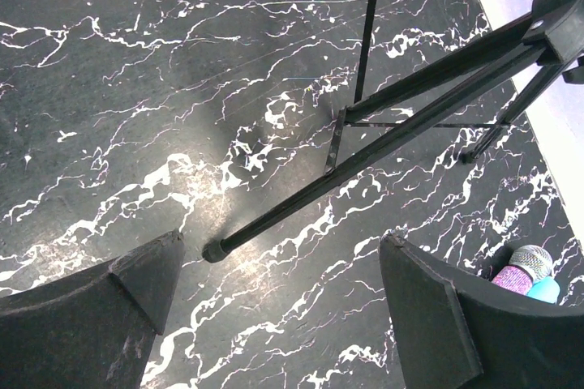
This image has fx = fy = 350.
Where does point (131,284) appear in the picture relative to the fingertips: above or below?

Below.

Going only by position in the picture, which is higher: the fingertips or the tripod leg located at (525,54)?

The tripod leg located at (525,54).

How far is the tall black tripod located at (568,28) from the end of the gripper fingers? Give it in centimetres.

About 17.4 centimetres.

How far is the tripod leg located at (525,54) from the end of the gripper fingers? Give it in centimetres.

About 16.4 centimetres.

